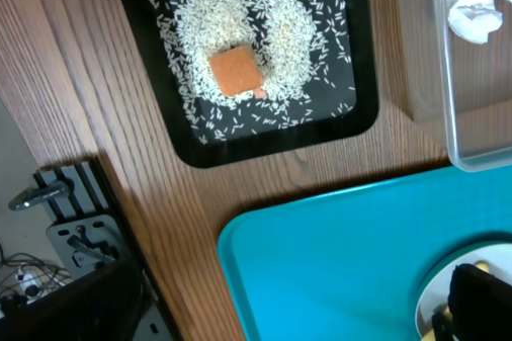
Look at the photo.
In this photo, the way the teal tray at 329,255 must go, left or right, to reach the orange cube at 235,68 is left.
Compared with the black tray at 219,153, the teal tray at 329,255 sits to the right in the photo.
The way the orange cube at 235,68 must go, vertically in the frame, to land at the teal tray at 329,255 is down.
For the black tray at 219,153 versus the orange cube at 235,68 in the camera frame, the vertical direction is down.
